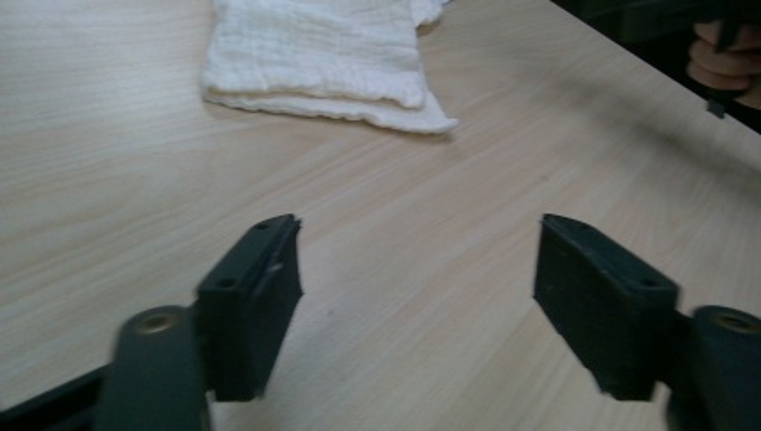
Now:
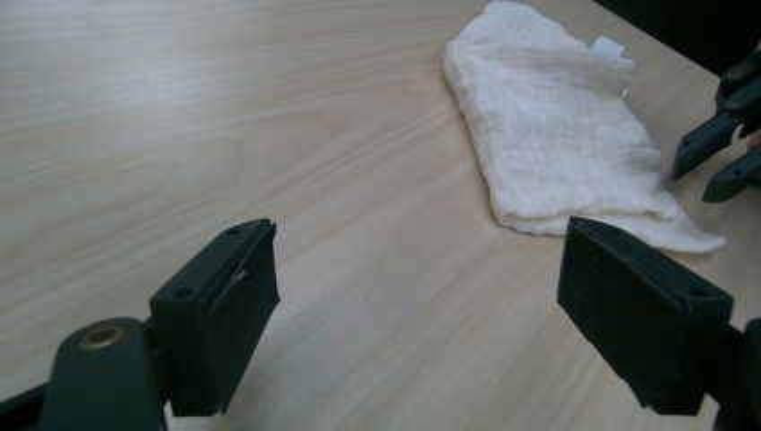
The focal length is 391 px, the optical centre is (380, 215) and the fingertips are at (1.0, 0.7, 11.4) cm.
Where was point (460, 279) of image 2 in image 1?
[429, 290]
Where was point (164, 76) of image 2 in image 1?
[137, 87]
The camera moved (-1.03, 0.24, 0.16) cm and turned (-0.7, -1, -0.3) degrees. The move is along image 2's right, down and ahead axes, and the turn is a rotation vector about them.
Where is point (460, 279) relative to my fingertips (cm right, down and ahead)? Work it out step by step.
Same point in image 1: (429, 290)
Lens distortion: small
With the camera's turn undone = (429, 290) rotated by (0.7, 1, 0.3) degrees = (435, 286)
Shift in x = 435 - 460 = -25 px
Pixels from centre = 435 - 380 = 55 px
Depth = (focal length · move right - pixels from centre · move ahead) / shift = (391 · (-1.03) - 55 · 0.16) / (-25) = (-402.73 - 8.8) / (-25) = -411.53 / (-25) = 16.5 cm
Right of the camera = (x - centre x) · depth / focal length = (460 - 380) · 16.5 / 391 = 3.4 cm
Down from the camera = (y - centre y) · depth / focal length = (279 - 215) · 16.5 / 391 = 2.7 cm
Offset = (right, down, depth) - fingertips = (3.4, 2.7, 16.5) - (1.0, 0.7, 11.4) = (2.4, 2.0, 5.1) cm
If I closed now, would that point be between the fingertips? no
